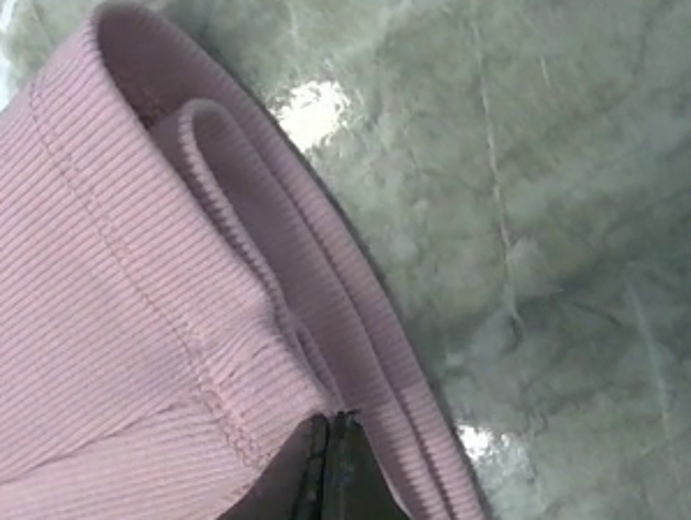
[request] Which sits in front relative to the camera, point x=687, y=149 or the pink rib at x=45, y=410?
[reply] point x=687, y=149
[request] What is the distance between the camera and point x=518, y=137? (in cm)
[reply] 15.8 cm
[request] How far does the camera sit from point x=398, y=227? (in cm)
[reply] 16.7 cm
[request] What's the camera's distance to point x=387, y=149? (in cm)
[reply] 16.4 cm
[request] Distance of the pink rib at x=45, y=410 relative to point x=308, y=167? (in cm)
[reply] 6.9 cm
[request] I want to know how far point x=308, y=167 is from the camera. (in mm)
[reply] 168 mm
